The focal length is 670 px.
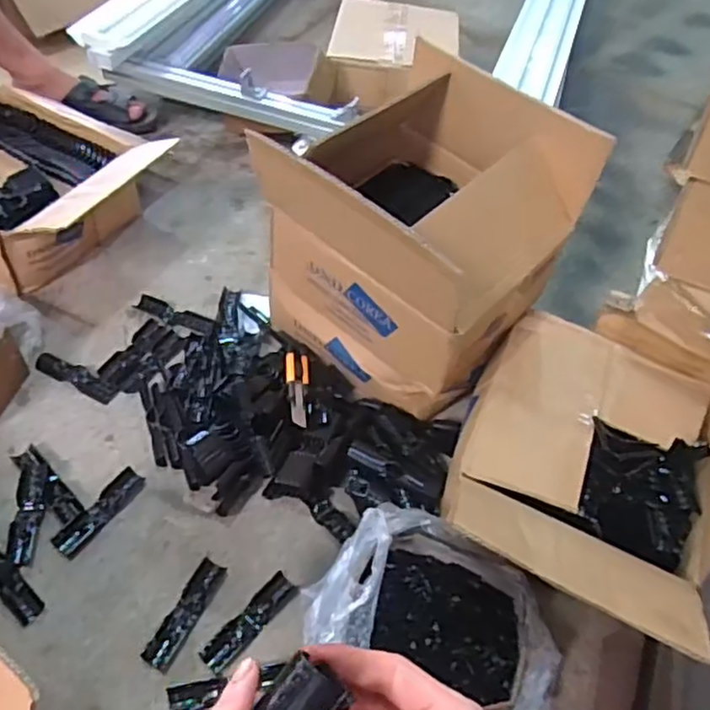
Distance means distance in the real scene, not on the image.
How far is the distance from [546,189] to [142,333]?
2.052 feet

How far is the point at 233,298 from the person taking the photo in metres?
1.112

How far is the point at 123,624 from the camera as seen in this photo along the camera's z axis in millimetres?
768

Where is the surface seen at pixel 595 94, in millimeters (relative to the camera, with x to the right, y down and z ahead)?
(561, -608, 1573)

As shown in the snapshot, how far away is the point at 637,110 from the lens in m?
1.557

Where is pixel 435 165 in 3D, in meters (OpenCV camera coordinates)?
(0.120, -0.281, 1.001)

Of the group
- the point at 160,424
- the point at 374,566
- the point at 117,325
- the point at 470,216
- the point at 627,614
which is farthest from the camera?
the point at 117,325

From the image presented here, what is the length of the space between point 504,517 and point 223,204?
0.803 meters

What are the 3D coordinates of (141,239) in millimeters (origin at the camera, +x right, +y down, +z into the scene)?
(-384, -207, 1211)

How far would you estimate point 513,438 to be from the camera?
83.1cm

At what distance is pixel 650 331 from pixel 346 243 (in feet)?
1.457

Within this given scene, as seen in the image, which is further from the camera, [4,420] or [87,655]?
[4,420]

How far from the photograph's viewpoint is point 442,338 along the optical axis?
79.0 cm

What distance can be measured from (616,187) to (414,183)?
611 mm

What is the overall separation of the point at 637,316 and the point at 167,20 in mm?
1059

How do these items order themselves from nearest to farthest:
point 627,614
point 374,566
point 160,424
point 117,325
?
point 627,614 < point 374,566 < point 160,424 < point 117,325

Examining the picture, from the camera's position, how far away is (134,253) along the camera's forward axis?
3.706 ft

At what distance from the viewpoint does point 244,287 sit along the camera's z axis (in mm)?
1119

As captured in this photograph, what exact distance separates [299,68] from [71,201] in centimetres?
52.9

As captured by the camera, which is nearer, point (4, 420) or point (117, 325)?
point (4, 420)

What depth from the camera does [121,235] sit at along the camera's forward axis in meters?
1.189

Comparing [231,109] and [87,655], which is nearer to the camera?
[87,655]

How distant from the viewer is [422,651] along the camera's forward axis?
727 millimetres
